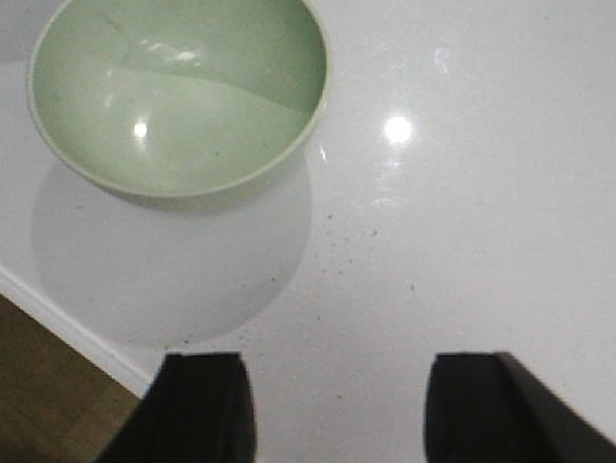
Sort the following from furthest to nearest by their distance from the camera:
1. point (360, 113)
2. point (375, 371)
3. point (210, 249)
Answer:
point (360, 113) > point (210, 249) > point (375, 371)

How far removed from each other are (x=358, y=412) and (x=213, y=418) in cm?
22.2

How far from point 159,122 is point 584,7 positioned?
0.825 ft

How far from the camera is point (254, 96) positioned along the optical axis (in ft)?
1.17

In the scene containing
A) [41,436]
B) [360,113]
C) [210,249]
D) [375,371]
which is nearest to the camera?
[375,371]

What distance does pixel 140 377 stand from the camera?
1.033 feet

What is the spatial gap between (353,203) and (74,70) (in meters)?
0.15

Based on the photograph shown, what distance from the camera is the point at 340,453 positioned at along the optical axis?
30.1 centimetres

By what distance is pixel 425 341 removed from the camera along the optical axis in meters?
0.32

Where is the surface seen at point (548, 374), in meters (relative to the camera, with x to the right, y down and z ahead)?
(0.108, 0.064, 0.314)

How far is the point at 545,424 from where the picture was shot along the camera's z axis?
0.290ft

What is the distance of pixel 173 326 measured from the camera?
12.74 inches

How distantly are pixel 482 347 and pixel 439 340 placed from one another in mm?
19

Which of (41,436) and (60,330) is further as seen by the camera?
(41,436)

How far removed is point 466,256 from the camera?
1.107 ft

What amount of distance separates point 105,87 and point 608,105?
262 mm

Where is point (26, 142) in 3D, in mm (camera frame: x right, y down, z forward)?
(-145, -46, 363)

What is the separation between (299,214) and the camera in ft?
1.14

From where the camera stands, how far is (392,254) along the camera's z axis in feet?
1.11

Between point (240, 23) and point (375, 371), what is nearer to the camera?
point (375, 371)

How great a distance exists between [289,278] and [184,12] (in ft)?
0.47

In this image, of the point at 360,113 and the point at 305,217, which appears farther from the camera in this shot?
the point at 360,113

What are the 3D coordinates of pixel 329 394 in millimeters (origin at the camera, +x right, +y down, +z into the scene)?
(9, 72, 311)
